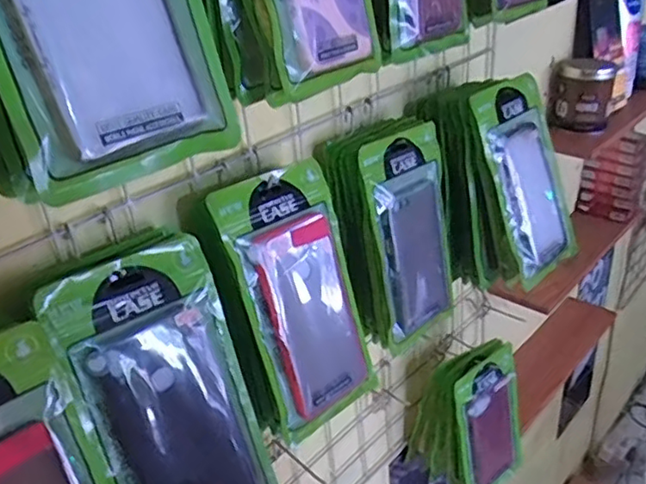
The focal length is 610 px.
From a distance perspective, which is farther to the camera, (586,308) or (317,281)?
(586,308)

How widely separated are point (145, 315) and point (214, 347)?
0.181 feet

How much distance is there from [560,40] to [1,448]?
2.902ft

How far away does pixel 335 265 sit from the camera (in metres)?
0.514

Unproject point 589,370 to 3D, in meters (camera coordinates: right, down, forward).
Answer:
(0.732, 0.354, 1.677)

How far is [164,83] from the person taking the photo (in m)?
0.306

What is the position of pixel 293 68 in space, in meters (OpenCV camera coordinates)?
(-0.019, -0.112, 0.395)

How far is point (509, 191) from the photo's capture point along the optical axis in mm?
622

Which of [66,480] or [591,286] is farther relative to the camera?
[591,286]

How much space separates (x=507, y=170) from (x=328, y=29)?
287mm

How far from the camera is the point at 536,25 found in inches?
35.99

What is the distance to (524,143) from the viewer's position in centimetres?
63.7

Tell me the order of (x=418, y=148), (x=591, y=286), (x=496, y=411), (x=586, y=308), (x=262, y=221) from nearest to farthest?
(x=262, y=221) → (x=418, y=148) → (x=496, y=411) → (x=586, y=308) → (x=591, y=286)

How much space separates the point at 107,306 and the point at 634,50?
912 mm

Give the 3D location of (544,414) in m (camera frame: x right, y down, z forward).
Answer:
(0.565, 0.440, 1.555)

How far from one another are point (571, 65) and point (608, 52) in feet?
0.285

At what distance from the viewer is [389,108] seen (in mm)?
634

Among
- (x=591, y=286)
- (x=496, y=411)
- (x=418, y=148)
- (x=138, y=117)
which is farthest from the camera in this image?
(x=591, y=286)

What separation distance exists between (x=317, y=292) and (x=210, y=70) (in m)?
0.224

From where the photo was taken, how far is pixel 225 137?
33.6cm

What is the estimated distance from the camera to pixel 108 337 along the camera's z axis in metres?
0.379

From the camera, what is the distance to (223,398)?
430mm

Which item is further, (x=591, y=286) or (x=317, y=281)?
(x=591, y=286)
